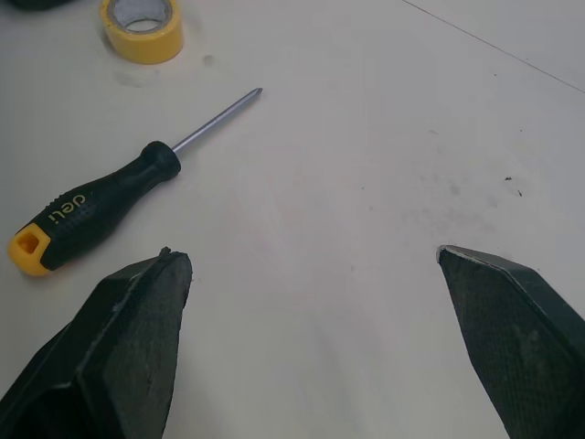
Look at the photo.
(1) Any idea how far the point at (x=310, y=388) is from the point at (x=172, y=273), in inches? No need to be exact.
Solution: ~4 in
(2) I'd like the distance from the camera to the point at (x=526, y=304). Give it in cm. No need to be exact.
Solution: ~6 cm
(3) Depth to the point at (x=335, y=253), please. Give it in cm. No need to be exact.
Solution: ~18 cm
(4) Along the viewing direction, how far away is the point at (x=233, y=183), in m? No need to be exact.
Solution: ~0.19 m
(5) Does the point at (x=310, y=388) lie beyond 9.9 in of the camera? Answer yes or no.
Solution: no
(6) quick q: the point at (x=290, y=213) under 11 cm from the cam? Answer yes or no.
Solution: no
